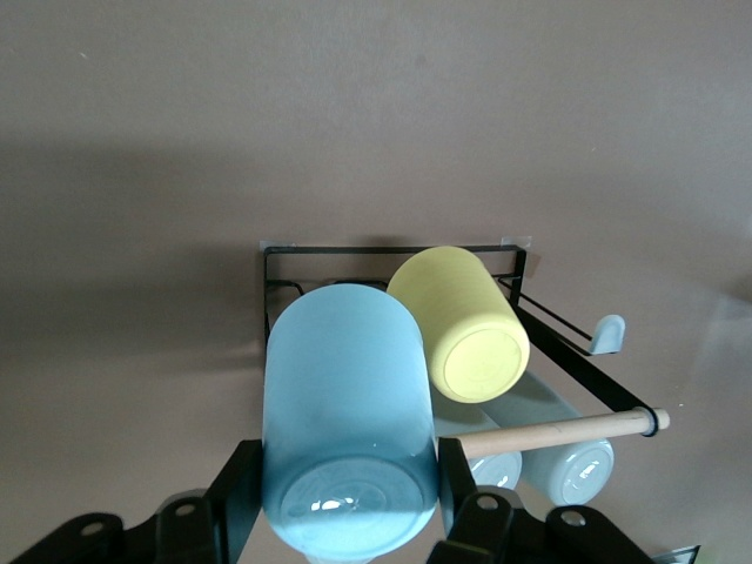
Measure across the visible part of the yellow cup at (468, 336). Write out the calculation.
Real size ≈ 10.2 cm
Endpoints: (425, 249), (498, 395)
Size in the image = √((498 - 425)² + (395 - 249)²) = 163 px
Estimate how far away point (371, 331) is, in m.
0.172
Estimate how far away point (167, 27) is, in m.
0.286
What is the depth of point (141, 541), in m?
0.108
